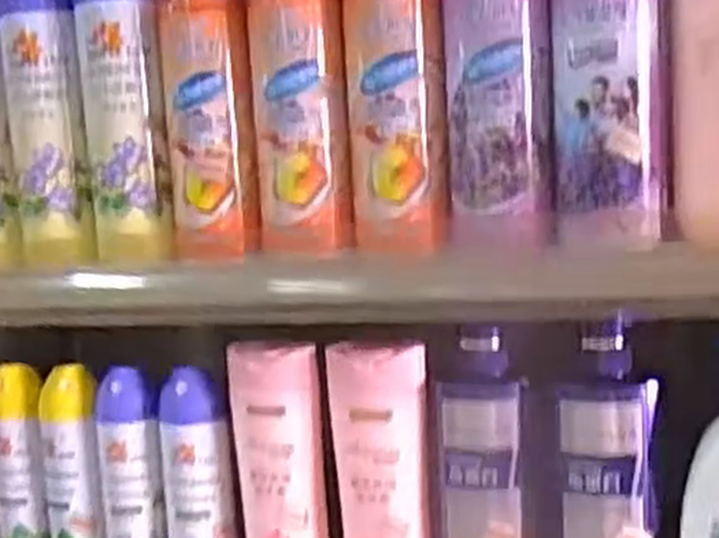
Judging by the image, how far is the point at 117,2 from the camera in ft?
2.238

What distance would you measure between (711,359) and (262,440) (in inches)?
11.93

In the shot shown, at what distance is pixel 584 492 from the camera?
639mm

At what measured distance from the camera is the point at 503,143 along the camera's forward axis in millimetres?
612

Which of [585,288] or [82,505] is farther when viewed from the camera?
[82,505]

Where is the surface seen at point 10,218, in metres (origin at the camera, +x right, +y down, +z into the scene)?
(-0.264, -0.039, 0.738)

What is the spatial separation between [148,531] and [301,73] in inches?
14.13

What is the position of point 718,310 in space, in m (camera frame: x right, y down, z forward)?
(0.221, 0.026, 0.633)

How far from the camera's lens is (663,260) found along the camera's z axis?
0.617 m

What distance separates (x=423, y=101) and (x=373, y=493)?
0.263 m

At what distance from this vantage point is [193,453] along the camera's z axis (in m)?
0.718

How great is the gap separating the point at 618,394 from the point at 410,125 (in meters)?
0.215

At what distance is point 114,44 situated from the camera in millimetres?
688

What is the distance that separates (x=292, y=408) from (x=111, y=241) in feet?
0.591

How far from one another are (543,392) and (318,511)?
181mm

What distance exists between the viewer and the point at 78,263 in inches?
28.87

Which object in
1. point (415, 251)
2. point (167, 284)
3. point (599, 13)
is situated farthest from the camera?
point (167, 284)

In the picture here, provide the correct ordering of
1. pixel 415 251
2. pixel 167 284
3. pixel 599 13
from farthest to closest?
pixel 167 284 > pixel 415 251 > pixel 599 13

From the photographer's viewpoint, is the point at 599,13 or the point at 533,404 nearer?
the point at 599,13

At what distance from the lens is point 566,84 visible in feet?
1.984

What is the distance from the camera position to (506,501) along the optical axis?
65.7cm

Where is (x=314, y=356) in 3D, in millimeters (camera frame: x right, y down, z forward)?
(-32, 61, 689)

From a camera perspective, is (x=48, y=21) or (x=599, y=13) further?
(x=48, y=21)
